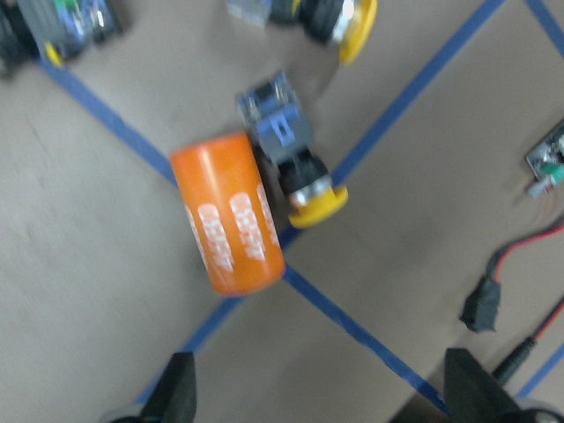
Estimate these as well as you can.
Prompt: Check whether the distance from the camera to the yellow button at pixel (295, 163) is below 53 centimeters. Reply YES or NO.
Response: YES

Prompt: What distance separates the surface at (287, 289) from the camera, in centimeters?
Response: About 28.1 centimeters

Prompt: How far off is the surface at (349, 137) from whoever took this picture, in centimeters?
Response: About 26.7 centimeters

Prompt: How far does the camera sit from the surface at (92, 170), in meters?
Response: About 0.243 meters

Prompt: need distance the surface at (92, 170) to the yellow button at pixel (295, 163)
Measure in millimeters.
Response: About 121 millimeters

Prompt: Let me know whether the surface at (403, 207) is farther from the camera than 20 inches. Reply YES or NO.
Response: NO

